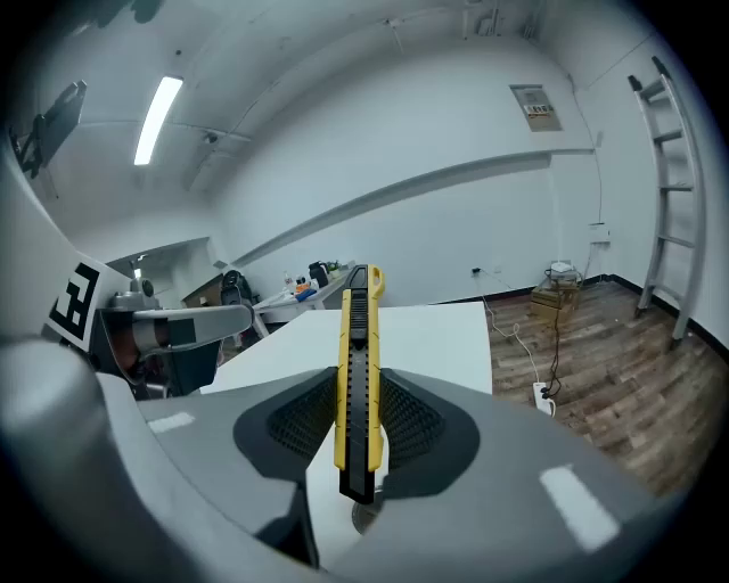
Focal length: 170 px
1. Is the spot at pixel x=406, y=323 at a shallower depth than the spot at pixel x=245, y=265?
yes
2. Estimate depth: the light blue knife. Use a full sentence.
I don't see any light blue knife in this image.
3. How far from the camera would you say the utility knife is? Use a full sentence.
The z-distance from the camera to the utility knife is 11 cm.
4. In three-dimensional space, how far apart are the spot at pixel x=391, y=224 and the spot at pixel x=308, y=147? Use a full sentence.
A string stretched from the spot at pixel x=391, y=224 to the spot at pixel x=308, y=147 would measure 133 cm.
